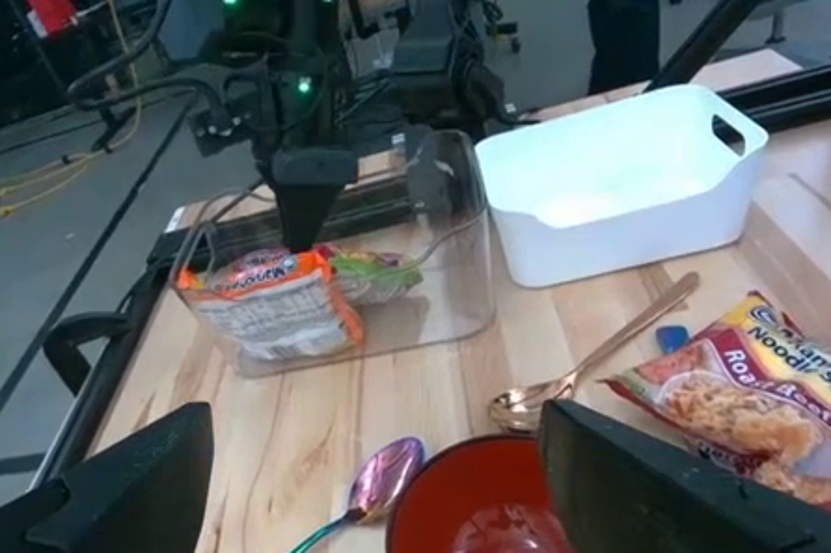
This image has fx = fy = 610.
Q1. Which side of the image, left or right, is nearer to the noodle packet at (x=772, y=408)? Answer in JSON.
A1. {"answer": "right"}

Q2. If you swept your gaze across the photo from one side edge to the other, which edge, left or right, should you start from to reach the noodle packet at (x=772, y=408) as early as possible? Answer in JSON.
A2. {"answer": "right"}

